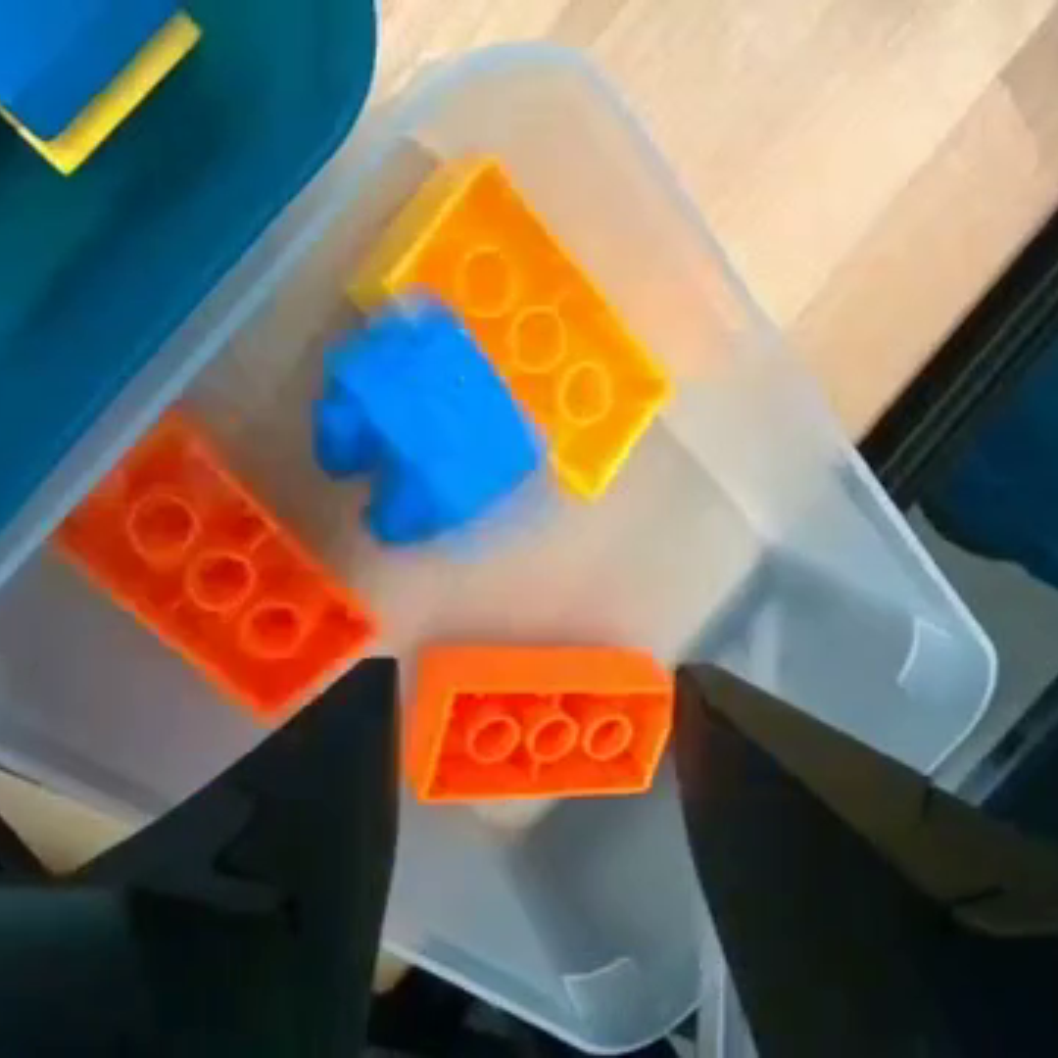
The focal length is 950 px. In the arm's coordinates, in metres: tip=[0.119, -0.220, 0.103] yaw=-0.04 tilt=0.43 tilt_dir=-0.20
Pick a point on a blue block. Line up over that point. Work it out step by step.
Blue block: at (42, 48)
Where the gripper would land: (265, 440)
Gap right in the image ≈ -0.036 m
Gap up in the image ≈ 0.071 m
Image right, in the arm's axes = (cos(yaw), sin(yaw)) = (cos(-0.04), sin(-0.04)) = (0.999, -0.040)
Image up, in the arm's axes = (-sin(yaw), cos(yaw)) = (0.040, 0.999)
Move = gap right · image right + gap up · image up = -0.036 · (0.999, -0.040) + 0.071 · (0.040, 0.999) = (-0.033, 0.072) m
New position = tip + move = (0.119, -0.220) + (-0.033, 0.072) = (0.086, -0.148) m
Length of the move = √((-0.033)² + 0.072²) = 0.079 m
Lined up before moving (within 0.02 m)? 0.079 ≥ 0.02, so no
